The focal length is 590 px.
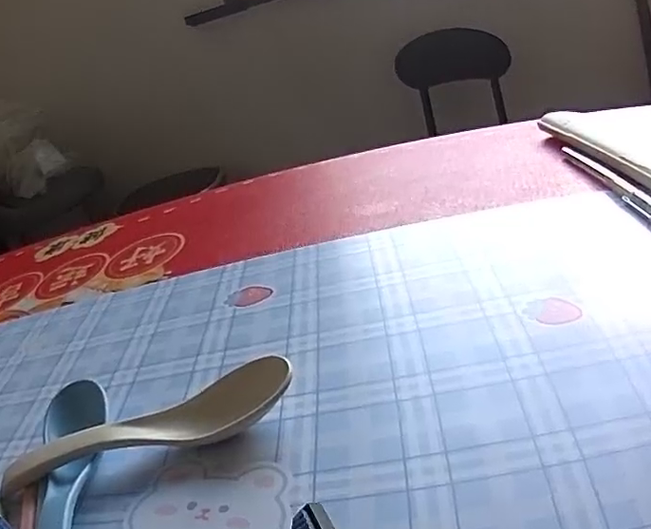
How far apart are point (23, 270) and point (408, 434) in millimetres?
470

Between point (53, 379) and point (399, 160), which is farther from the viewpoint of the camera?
point (399, 160)

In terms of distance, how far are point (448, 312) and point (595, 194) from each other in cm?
17.9

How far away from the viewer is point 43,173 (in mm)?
1059

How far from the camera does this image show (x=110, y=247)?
0.52 meters

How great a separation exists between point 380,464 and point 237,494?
5.6 cm

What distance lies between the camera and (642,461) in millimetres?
182

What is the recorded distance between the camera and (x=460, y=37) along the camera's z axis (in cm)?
112.3

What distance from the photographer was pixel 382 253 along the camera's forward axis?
0.37 m

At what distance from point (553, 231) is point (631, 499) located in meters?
0.21

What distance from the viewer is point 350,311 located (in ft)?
1.04

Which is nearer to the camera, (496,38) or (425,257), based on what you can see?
(425,257)

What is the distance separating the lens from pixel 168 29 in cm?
118.4

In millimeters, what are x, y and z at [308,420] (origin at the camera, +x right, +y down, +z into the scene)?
(-6, 65, 243)

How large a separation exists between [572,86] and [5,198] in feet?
4.14

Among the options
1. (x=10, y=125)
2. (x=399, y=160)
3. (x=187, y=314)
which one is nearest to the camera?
(x=187, y=314)

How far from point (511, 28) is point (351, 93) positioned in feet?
1.33

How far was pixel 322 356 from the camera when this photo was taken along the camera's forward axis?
0.28m

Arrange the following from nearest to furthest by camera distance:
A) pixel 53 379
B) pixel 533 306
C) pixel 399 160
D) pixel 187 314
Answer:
1. pixel 533 306
2. pixel 53 379
3. pixel 187 314
4. pixel 399 160

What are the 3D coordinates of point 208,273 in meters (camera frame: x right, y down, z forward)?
(-0.082, 0.006, 0.406)

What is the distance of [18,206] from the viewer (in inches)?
40.57

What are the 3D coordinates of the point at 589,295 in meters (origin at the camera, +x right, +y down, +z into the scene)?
(0.137, 0.009, 0.279)

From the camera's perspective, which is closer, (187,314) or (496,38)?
(187,314)
